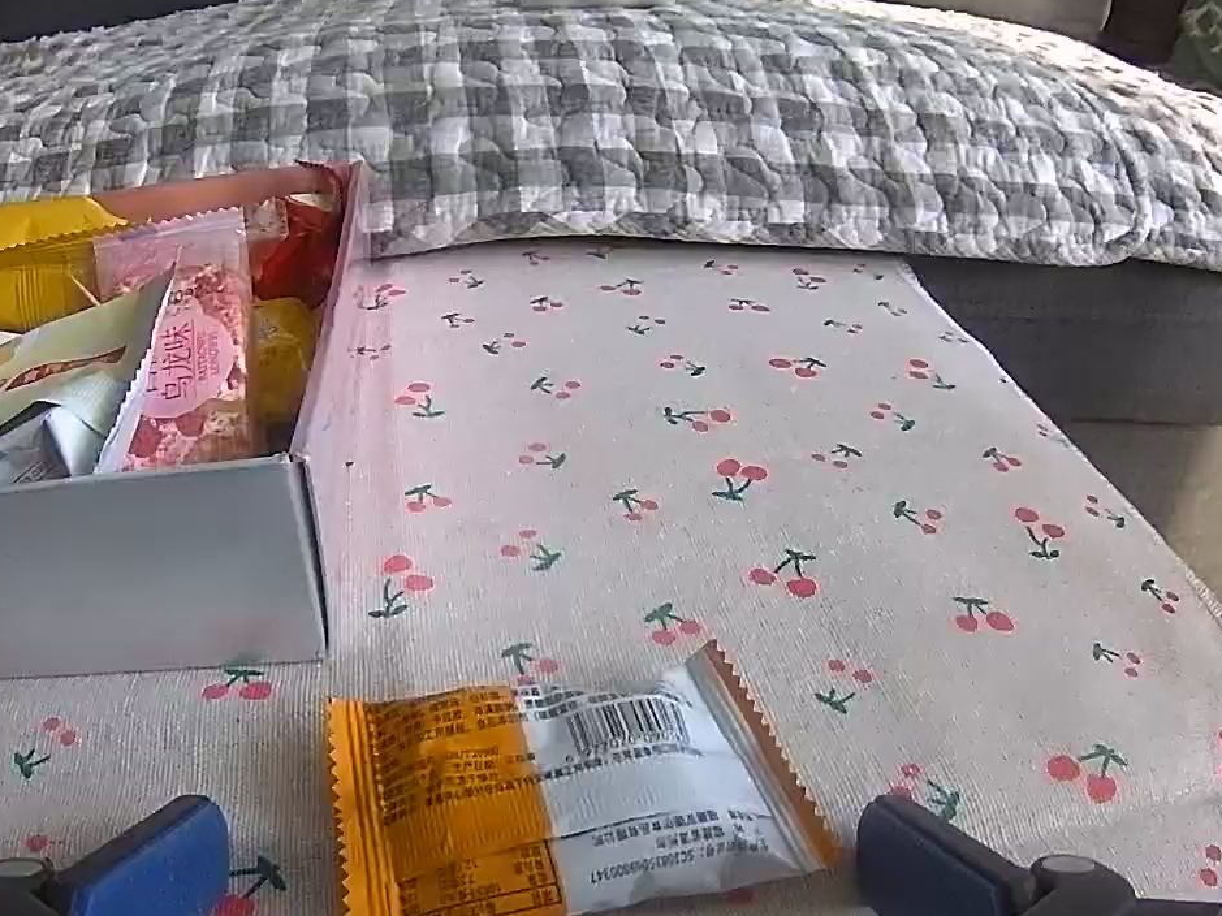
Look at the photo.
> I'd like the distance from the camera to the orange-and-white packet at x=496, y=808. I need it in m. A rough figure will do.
I'd estimate 0.14 meters.
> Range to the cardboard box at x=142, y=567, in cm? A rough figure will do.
16 centimeters or so.
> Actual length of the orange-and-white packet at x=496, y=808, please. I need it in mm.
I'd guess 73 millimeters.
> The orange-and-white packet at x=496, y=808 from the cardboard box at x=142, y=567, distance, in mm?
It comes to 77 millimeters.
